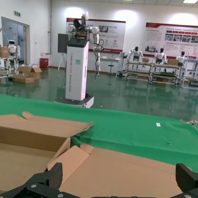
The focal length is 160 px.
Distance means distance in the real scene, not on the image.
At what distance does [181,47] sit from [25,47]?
6.08 m

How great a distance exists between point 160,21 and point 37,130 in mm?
6978

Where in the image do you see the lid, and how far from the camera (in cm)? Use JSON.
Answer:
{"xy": [130, 171], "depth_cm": 39.1}

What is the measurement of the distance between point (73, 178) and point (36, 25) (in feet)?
23.63

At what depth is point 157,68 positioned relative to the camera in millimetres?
6212

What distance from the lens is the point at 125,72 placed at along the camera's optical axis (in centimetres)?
648.8

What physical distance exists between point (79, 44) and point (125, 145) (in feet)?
7.21

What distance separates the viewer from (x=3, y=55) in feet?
14.71

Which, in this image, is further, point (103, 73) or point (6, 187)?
point (103, 73)

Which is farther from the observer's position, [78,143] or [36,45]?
[36,45]

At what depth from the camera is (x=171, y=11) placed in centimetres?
603.7

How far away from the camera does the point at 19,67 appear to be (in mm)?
4884

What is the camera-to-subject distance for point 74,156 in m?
0.40

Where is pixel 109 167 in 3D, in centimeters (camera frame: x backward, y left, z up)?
(-40.0, -2.7, -17.0)

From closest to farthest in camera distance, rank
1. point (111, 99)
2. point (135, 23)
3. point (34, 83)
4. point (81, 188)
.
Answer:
point (81, 188)
point (111, 99)
point (34, 83)
point (135, 23)

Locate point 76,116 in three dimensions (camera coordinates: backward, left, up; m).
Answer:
(-0.744, 0.102, -0.078)

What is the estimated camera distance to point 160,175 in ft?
1.25

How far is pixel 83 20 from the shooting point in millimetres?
2554
